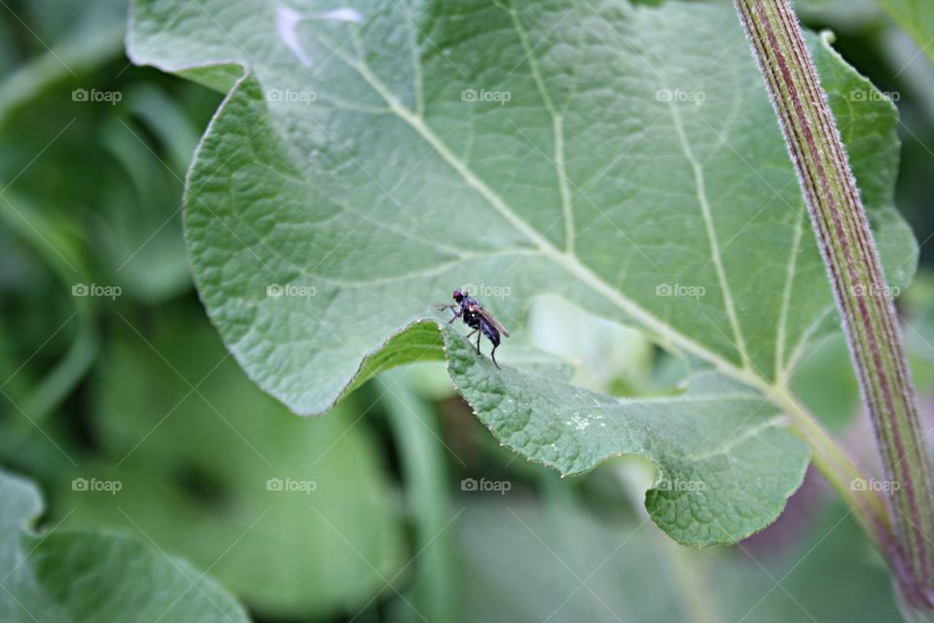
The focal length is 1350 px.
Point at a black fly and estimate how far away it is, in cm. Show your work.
Pixel: (477, 320)
Edge pixels: (454, 290), (498, 367)
Span in the image = sqrt((498 - 454)**2 + (367 - 290)**2) = 89 px
True span ~ 1.0 cm
Depth = focal length * true span / span in the image = 1350 * 1.0 / 89 = 15.2 cm
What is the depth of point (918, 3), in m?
0.16
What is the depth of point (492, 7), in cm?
16.1
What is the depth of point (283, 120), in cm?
15.7
